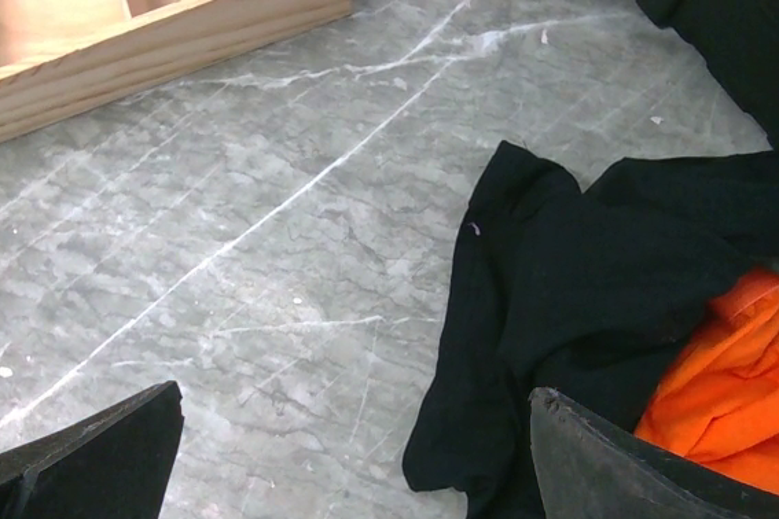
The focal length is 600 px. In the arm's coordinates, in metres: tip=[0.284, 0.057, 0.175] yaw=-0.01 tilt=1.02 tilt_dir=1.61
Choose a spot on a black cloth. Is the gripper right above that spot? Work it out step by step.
Black cloth: pixel (591, 271)
Where the gripper would land: (392, 409)
Error right in the picture ≈ 0.086 m
Error up in the picture ≈ 0.055 m
Picture right, in the arm's axes = (cos(yaw), sin(yaw)) = (cos(-0.01), sin(-0.01)) = (1.000, -0.010)
Picture up, in the arm's axes = (-sin(yaw), cos(yaw)) = (0.010, 1.000)
Move = error right * picture right + error up * picture up = 0.086 * (1.000, -0.010) + 0.055 * (0.010, 1.000) = (0.087, 0.054) m
Target = tip + move = (0.284, 0.057) + (0.087, 0.054) = (0.371, 0.111) m
Distance to move = sqrt(0.087^2 + 0.054^2) = 0.102 m
Lined up (within 0.02 m)? 0.102 >= 0.02, so no
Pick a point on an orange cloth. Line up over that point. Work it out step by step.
Orange cloth: pixel (753, 411)
Where the gripper would land: (392, 409)
Error right in the picture ≈ 0.159 m
Error up in the picture ≈ -0.002 m
Picture right, in the arm's axes = (cos(yaw), sin(yaw)) = (cos(-0.01), sin(-0.01)) = (1.000, -0.010)
Picture up, in the arm's axes = (-sin(yaw), cos(yaw)) = (0.010, 1.000)
Move = error right * picture right + error up * picture up = 0.159 * (1.000, -0.010) + (-0.002) * (0.010, 1.000) = (0.159, -0.004) m
Target = tip + move = (0.284, 0.057) + (0.159, -0.004) = (0.443, 0.053) m
Distance to move = sqrt(0.159^2 + (-0.004)^2) = 0.159 m
Lined up before the move (within 0.02 m)? 0.159 >= 0.02, so no
